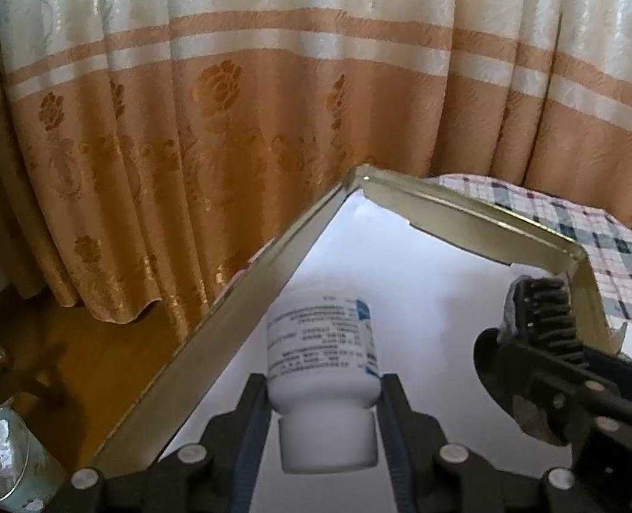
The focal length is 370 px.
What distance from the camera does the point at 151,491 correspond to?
0.060 meters

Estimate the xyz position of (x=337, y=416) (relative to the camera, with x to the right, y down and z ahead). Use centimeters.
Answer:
(0.6, 4.4, 9.3)

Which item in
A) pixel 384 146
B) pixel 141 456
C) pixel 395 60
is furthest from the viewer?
pixel 384 146

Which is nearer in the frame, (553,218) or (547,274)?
(547,274)

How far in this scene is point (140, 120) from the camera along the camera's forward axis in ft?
1.752

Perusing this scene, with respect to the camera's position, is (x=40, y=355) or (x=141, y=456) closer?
(x=141, y=456)

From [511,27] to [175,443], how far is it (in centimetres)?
50.6

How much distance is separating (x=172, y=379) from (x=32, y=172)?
0.790 metres

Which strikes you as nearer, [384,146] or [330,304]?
[330,304]

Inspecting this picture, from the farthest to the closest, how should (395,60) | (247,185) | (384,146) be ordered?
(247,185), (384,146), (395,60)

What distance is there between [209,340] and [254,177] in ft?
1.639

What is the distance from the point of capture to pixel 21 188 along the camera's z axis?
2.186ft

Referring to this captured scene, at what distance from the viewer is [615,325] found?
23.0 cm

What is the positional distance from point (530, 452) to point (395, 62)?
45.4 centimetres

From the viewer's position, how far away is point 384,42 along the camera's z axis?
43.1 centimetres

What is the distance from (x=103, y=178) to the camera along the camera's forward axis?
67.4cm

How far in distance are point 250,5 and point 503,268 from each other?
1.584 ft

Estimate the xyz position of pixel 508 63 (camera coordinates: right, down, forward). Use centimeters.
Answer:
(23.1, -24.2, 35.9)

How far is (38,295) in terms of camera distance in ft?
3.221

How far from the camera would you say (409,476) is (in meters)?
0.069

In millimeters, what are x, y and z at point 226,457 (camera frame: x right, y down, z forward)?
(-21, 46, 73)

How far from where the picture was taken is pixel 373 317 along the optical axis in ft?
0.701

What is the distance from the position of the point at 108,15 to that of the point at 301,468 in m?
0.636
